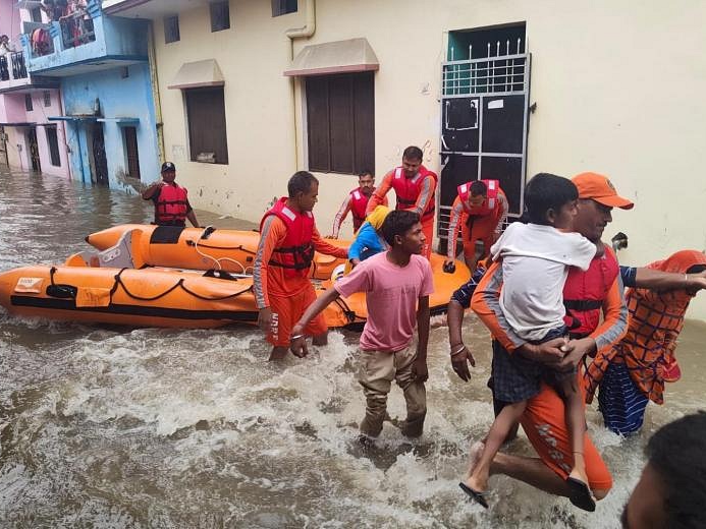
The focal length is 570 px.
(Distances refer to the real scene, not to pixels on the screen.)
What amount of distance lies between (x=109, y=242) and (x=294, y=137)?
3498mm

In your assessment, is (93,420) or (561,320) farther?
(93,420)

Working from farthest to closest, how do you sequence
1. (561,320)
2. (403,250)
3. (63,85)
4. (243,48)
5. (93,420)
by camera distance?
(63,85) > (243,48) > (93,420) > (403,250) > (561,320)

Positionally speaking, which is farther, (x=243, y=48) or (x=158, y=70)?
(x=158, y=70)

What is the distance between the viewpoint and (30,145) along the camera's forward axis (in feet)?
76.4

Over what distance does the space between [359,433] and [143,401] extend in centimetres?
168

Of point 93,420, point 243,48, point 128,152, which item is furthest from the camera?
point 128,152

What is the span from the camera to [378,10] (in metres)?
7.51

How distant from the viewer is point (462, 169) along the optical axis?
687cm

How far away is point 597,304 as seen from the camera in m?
2.41

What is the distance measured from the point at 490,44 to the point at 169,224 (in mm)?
4503

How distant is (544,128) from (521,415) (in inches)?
173

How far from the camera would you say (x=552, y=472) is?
2338 millimetres

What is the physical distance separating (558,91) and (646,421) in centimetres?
361

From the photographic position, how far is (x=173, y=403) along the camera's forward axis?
4080 millimetres

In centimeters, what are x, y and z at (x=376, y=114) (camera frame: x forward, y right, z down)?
(782, 32, -205)

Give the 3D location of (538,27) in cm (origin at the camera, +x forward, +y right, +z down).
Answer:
(588, 191, -244)

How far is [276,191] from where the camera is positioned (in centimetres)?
999

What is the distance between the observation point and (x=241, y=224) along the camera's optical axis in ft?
34.7

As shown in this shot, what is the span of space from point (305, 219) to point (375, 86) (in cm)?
432

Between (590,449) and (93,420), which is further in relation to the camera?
(93,420)

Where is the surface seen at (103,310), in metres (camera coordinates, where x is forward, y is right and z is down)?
(5.40, -2.32, 0.43)

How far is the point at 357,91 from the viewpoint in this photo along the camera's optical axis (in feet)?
27.1
